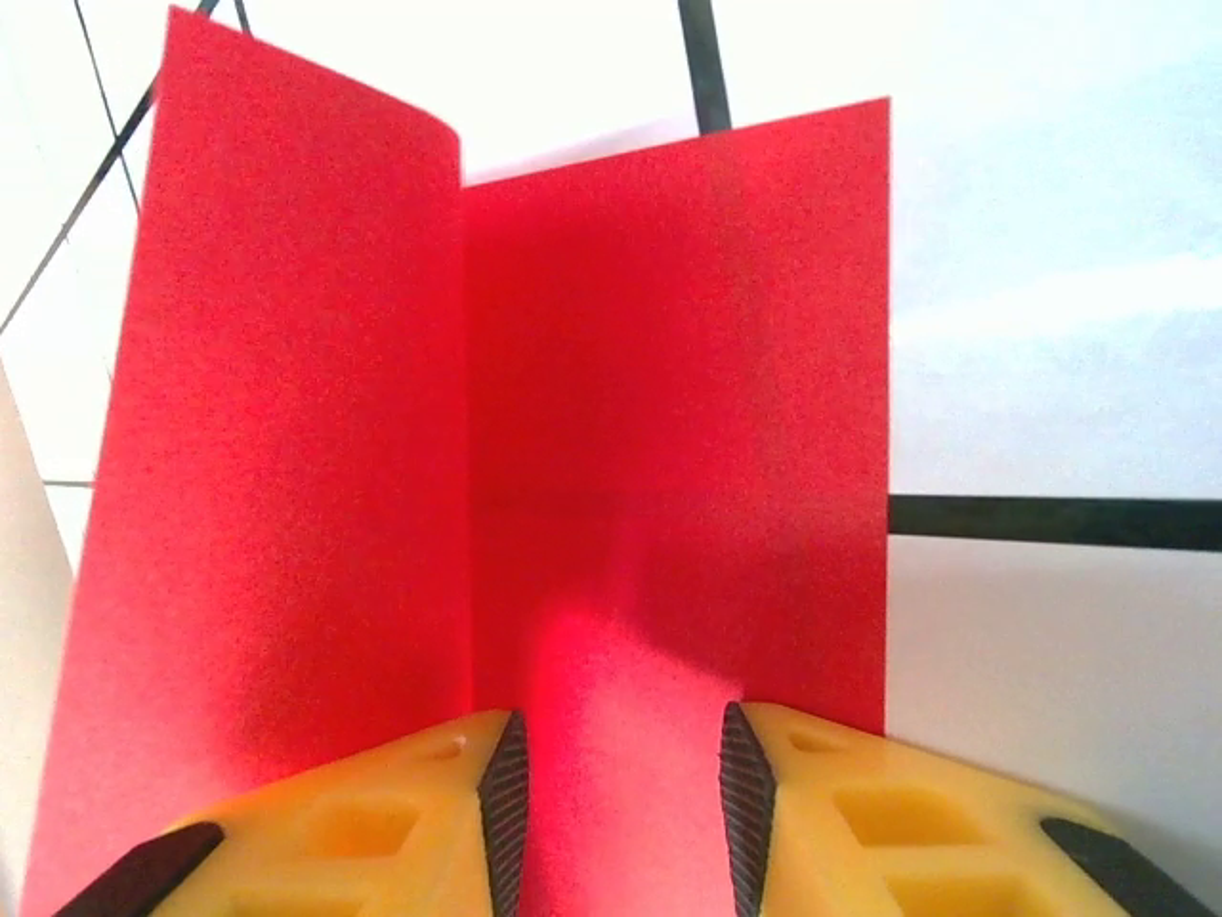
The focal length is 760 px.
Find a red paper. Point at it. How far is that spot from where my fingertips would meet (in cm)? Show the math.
Where the fingertips would meet: at (626, 745), depth ≈ 9.3 cm
Red paper: at (715, 491), depth ≈ 8.6 cm
Forward = object depth - fingertip depth = 8.6 - 9.3 = -0.7 cm
Right of the fingertips ≈ 1.0 cm
Down from the fingertips ≈ -3.2 cm
Total distance = sqrt(forward^2 + right^2 + down^2) = sqrt((-0.7)^2 + 1.0^2 + (-3.2)^2) = 3.4 cm
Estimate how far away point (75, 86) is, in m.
0.224
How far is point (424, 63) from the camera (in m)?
0.104
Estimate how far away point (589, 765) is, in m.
0.113
